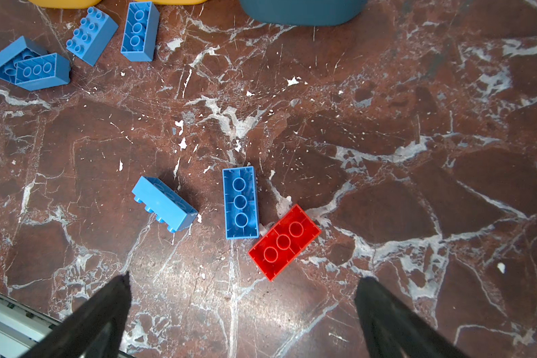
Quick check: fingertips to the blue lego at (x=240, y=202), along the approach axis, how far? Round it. 5 inches or so.
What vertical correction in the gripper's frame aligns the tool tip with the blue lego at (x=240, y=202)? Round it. The gripper should go 2 inches down.
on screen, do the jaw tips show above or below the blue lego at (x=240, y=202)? The jaw tips appear below the blue lego at (x=240, y=202) in the image.
